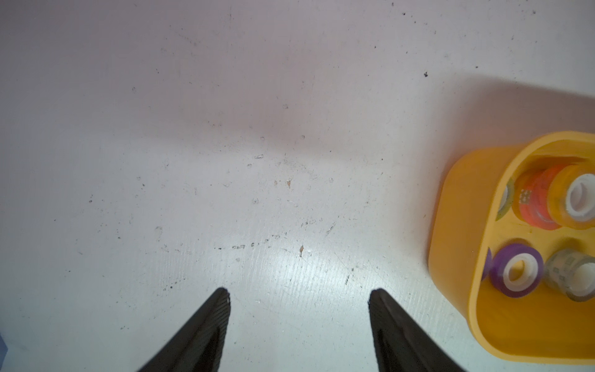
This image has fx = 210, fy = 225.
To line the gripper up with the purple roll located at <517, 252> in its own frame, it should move 22 cm right and 7 cm down.
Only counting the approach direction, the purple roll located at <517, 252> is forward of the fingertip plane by 10 cm.
